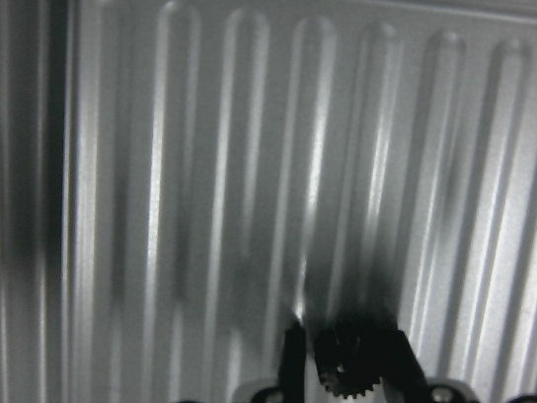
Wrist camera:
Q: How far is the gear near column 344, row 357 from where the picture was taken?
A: Approximately 14 cm.
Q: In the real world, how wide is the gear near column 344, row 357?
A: Approximately 2 cm.
